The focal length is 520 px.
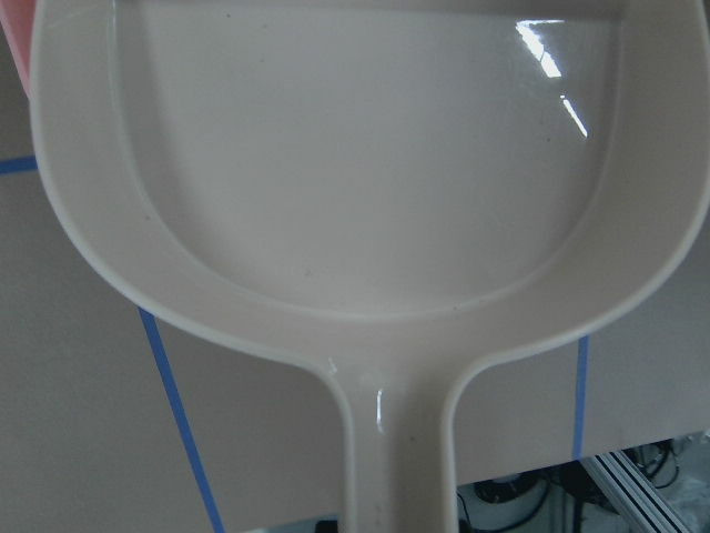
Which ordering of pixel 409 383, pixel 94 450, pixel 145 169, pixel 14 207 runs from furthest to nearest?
pixel 94 450 → pixel 14 207 → pixel 145 169 → pixel 409 383

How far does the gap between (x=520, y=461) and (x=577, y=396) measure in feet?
0.299

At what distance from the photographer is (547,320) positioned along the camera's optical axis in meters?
0.163

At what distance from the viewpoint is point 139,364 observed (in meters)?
0.421

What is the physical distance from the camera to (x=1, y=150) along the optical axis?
0.353 metres

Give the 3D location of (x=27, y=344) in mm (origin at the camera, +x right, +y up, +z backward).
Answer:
(-256, -59, -402)

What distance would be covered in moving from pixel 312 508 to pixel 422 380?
0.391 metres

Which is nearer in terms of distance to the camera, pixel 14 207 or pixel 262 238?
pixel 262 238

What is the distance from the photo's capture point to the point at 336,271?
0.627 feet

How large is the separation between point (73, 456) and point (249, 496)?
155 millimetres

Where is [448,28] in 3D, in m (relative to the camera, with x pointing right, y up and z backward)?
(0.036, 0.092, -0.198)

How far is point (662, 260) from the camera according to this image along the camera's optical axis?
16.2 centimetres

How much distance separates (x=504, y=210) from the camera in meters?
0.199

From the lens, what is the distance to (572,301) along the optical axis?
168 millimetres

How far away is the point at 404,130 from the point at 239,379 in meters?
0.304

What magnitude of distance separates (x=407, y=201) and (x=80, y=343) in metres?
0.331

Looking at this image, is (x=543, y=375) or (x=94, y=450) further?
(x=543, y=375)

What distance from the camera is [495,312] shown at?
0.586 ft

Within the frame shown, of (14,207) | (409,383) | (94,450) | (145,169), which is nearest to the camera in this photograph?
(409,383)

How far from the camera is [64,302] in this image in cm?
39.7

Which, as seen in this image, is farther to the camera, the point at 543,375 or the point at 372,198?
the point at 543,375

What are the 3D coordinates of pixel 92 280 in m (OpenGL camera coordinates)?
(-0.201, -0.008, -0.394)

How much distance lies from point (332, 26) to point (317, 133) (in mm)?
41
